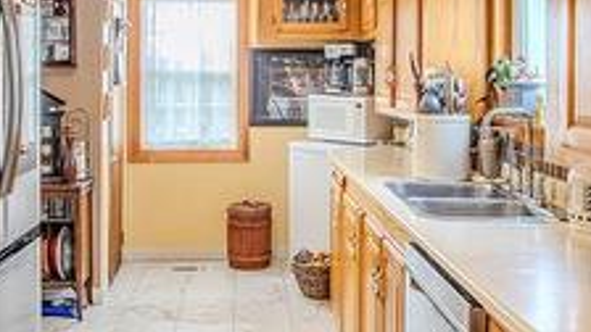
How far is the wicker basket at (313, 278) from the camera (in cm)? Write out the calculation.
Opposite edges: (311, 250), (311, 299)
Physical size ~ 28.8 cm
Apparent size = 299 - 250 = 49 px
Focal length ~ 730 px
Depth = focal length * physical size / apparent size = 730 * 28.8 / 49 = 429.1 cm
